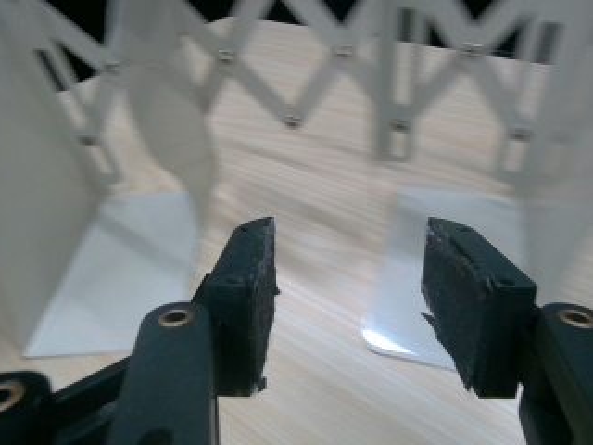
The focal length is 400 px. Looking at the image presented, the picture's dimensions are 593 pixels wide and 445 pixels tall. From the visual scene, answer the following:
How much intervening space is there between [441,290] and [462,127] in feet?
0.98

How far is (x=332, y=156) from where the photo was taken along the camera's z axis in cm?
33.7

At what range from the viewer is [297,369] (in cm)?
20.7

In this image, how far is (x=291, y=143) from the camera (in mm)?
358

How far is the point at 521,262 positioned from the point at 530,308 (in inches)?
7.57

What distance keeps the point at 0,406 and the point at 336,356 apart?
171 mm

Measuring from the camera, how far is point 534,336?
6.9 centimetres

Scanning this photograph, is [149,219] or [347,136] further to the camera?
[347,136]

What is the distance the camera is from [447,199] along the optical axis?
0.28m

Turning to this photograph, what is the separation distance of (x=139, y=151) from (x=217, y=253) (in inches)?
6.44

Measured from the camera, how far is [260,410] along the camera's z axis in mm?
194

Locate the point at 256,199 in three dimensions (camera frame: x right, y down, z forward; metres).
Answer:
(-0.030, -0.018, 0.309)

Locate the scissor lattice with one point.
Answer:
(340, 63)

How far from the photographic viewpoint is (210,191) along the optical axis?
1.050 ft

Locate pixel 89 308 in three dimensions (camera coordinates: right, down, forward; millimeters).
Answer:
(-127, 53, 252)

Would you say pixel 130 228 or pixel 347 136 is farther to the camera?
pixel 347 136

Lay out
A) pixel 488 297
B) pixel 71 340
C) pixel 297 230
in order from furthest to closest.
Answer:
1. pixel 297 230
2. pixel 71 340
3. pixel 488 297

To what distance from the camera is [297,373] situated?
20.5 cm
